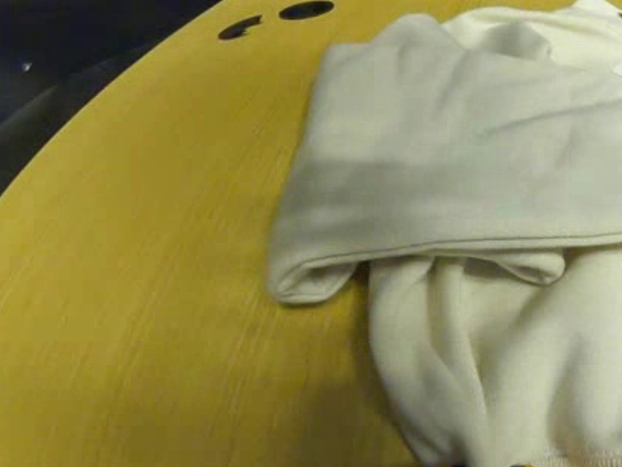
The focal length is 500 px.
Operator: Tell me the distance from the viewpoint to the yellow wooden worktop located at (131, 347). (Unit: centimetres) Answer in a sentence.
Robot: In camera coordinates, the yellow wooden worktop located at (131, 347) has a depth of 21.7 centimetres.
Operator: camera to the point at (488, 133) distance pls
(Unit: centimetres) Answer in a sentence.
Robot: From where the picture was taken, the point at (488, 133) is about 22.1 centimetres away.
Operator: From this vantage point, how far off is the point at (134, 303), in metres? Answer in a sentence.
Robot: In camera coordinates, the point at (134, 303) has a depth of 0.235 metres.
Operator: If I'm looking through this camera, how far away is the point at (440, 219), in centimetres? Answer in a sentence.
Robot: Measured from the camera, the point at (440, 219) is 18.7 centimetres away.
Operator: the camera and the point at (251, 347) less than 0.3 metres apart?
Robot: yes
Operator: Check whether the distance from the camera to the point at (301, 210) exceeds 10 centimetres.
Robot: yes
